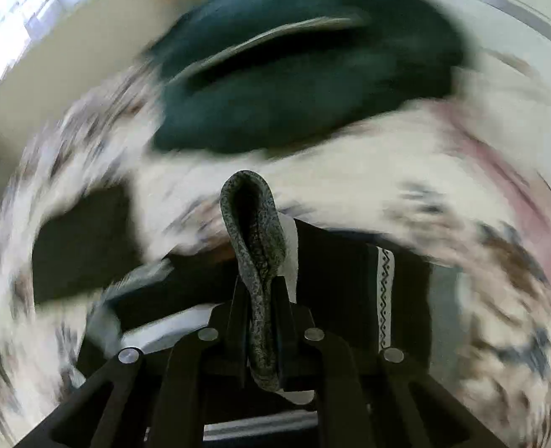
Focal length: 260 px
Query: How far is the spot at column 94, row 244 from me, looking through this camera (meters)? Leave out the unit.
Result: 0.279
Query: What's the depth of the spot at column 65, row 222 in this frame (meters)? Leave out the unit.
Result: 0.307
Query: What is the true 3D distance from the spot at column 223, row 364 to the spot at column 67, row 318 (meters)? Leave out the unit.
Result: 0.293
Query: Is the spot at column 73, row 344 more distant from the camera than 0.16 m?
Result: yes
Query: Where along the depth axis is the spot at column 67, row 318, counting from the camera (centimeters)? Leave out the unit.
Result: 22.2
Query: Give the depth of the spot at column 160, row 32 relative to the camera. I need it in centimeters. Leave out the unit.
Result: 90.0
